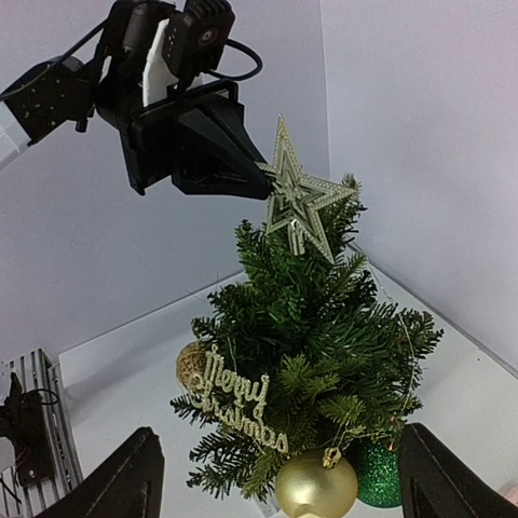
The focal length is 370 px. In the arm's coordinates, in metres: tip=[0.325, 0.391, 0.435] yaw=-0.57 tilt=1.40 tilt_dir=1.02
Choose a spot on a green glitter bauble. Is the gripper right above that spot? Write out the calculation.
Green glitter bauble: at (379, 475)
Where the gripper would land: below the picture
Offset right in the picture ≈ 0.061 m
Offset up in the picture ≈ 0.055 m
Picture right, in the arm's axes = (cos(yaw), sin(yaw)) = (cos(-0.57), sin(-0.57)) = (0.842, -0.540)
Picture up, in the arm's axes = (-sin(yaw), cos(yaw)) = (0.540, 0.842)
Move = offset right × picture right + offset up × picture up = 0.061 × (0.842, -0.540) + 0.055 × (0.540, 0.842) = (0.081, 0.013) m
Goal = tip + move = (0.325, 0.391) + (0.081, 0.013) = (0.406, 0.404) m
Length of the move = √(0.081² + 0.013²) = 0.082 m
Lined up (within 0.02 m)? 0.082 ≥ 0.02, so no
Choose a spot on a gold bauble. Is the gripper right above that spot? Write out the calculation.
Gold bauble: at (315, 484)
Where the gripper would land: below the picture
Offset right in the picture ≈ 0.011 m
Offset up in the picture ≈ 0.038 m
Picture right, in the arm's axes = (cos(yaw), sin(yaw)) = (cos(-0.57), sin(-0.57)) = (0.842, -0.540)
Picture up, in the arm's axes = (-sin(yaw), cos(yaw)) = (0.540, 0.842)
Move = offset right × picture right + offset up × picture up = 0.011 × (0.842, -0.540) + 0.038 × (0.540, 0.842) = (0.030, 0.026) m
Goal = tip + move = (0.325, 0.391) + (0.030, 0.026) = (0.355, 0.417) m
Length of the move = √(0.030² + 0.026²) = 0.040 m
Lined up (within 0.02 m)? 0.040 ≥ 0.02, so no
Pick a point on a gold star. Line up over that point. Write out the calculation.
Gold star: at (301, 203)
Where the gripper would land: below the picture
Offset right in the picture ≈ 0.012 m
Offset up in the picture ≈ 0.153 m
Picture right, in the arm's axes = (cos(yaw), sin(yaw)) = (cos(-0.57), sin(-0.57)) = (0.842, -0.540)
Picture up, in the arm's axes = (-sin(yaw), cos(yaw)) = (0.540, 0.842)
Move = offset right × picture right + offset up × picture up = 0.012 × (0.842, -0.540) + 0.153 × (0.540, 0.842) = (0.093, 0.122) m
Goal = tip + move = (0.325, 0.391) + (0.093, 0.122) = (0.418, 0.513) m
Length of the move = √(0.093² + 0.122²) = 0.153 m
Lined up to begin with (within 0.02 m)? 0.153 ≥ 0.02, so no
